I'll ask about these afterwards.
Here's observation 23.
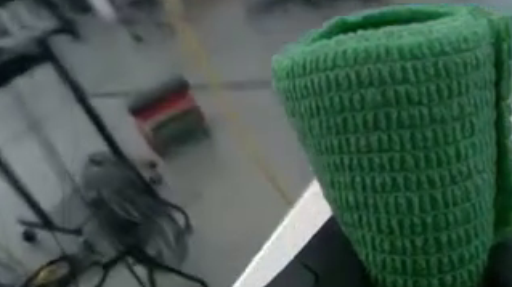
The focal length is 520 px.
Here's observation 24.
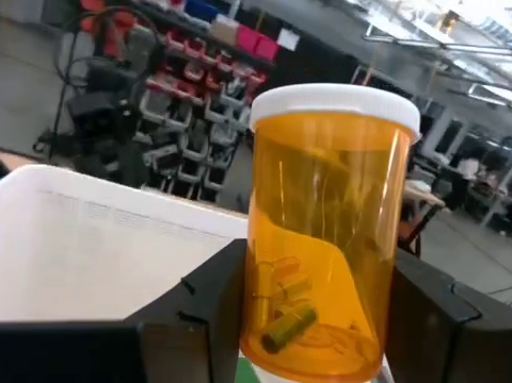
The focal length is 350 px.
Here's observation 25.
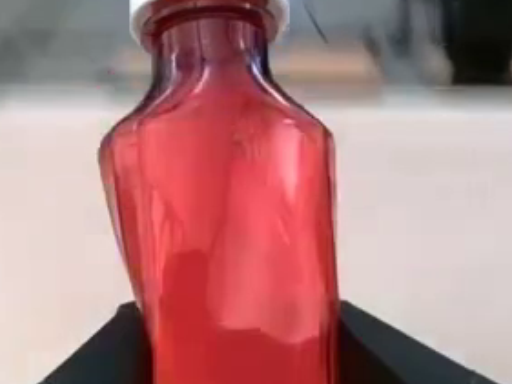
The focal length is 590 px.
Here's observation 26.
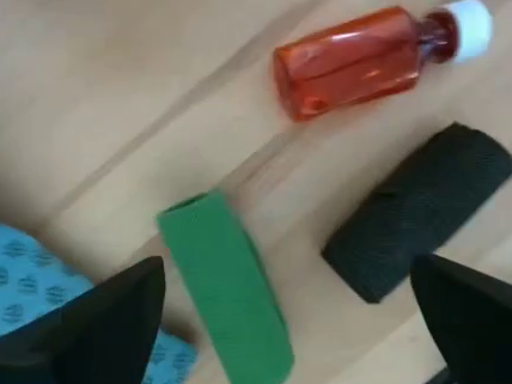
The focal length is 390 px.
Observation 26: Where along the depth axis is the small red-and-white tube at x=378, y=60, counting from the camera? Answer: 0.18 metres
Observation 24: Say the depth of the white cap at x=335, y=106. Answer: 0.08 metres
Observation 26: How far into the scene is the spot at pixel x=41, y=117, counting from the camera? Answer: 0.19 metres
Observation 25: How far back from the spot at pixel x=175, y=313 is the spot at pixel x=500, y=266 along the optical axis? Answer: 0.18 metres
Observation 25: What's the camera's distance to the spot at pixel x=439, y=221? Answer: 0.27 metres
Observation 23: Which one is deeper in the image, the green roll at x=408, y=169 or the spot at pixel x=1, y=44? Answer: The spot at pixel x=1, y=44
